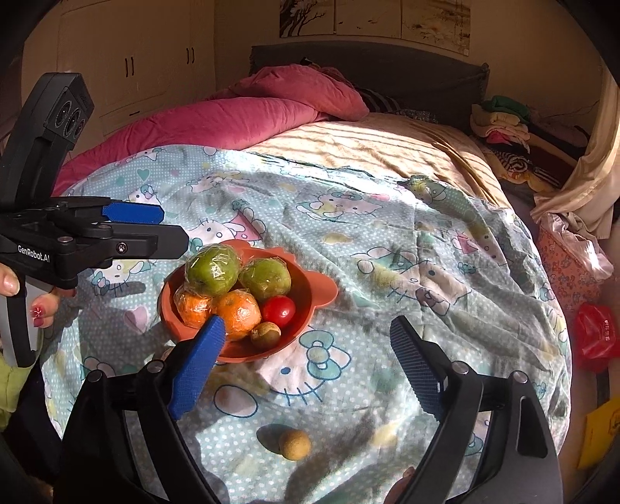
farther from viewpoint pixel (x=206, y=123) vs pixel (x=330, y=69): pixel (x=330, y=69)
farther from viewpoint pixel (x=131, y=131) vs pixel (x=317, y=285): pixel (x=131, y=131)
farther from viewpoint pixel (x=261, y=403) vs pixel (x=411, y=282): pixel (x=411, y=282)
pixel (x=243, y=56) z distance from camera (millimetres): 1783
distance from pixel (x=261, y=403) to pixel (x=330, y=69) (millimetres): 1538
